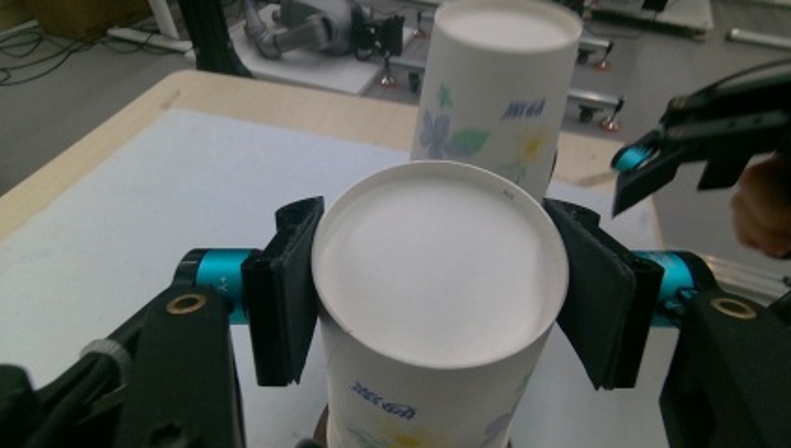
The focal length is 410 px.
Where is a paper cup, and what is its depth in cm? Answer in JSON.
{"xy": [504, 42], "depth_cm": 13.3}
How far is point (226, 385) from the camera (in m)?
0.052
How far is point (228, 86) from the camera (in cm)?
51.4
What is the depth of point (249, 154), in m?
0.399
